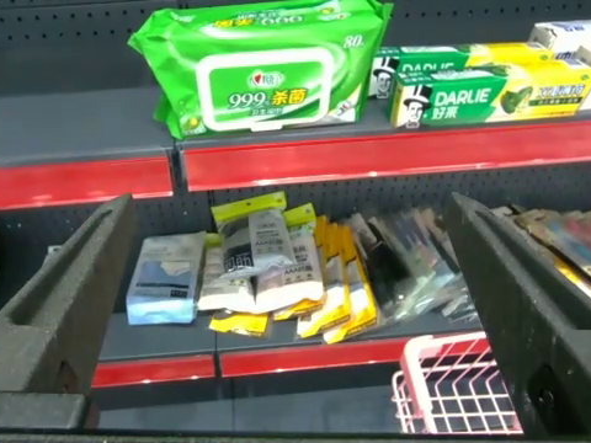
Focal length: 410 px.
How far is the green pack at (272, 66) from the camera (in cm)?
34.3
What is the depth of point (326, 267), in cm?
71.5
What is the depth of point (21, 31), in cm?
55.4
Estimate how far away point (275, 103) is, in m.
0.351
